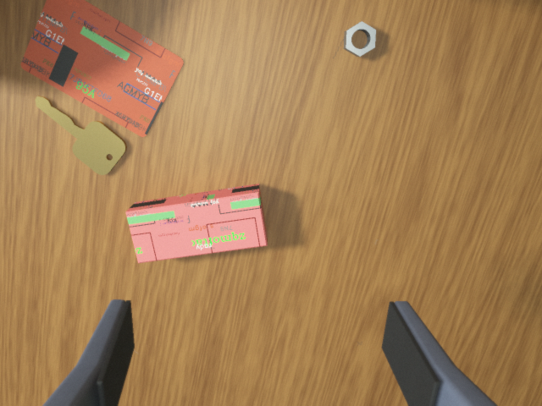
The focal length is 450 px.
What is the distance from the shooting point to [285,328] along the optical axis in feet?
1.042

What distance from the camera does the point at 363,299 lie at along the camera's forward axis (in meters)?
0.312

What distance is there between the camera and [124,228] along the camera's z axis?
29.6 centimetres

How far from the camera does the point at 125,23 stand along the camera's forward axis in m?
0.260

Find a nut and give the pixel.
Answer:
(369, 35)

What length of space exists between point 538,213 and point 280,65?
0.608 ft

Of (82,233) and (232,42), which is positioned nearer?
(232,42)

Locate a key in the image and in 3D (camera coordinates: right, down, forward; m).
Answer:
[88,139], at (-0.114, -0.039, 0.275)

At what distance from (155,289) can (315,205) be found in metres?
0.123

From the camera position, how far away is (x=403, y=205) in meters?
0.294

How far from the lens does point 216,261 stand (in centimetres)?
30.3

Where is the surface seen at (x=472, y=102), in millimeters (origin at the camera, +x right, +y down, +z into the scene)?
(118, -59, 277)

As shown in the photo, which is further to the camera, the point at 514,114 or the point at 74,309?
the point at 74,309

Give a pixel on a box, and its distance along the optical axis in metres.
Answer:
[198, 223], 0.271 metres

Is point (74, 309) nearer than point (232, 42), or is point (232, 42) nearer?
point (232, 42)

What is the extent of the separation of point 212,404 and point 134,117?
0.216 m

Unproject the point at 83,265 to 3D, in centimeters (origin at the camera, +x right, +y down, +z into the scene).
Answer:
(-12.9, 4.3, 30.2)

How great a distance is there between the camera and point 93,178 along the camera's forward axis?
0.937ft

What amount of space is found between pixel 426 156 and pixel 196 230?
5.82 inches

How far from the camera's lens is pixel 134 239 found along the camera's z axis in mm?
274

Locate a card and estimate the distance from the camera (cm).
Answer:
(102, 63), 26.5 cm
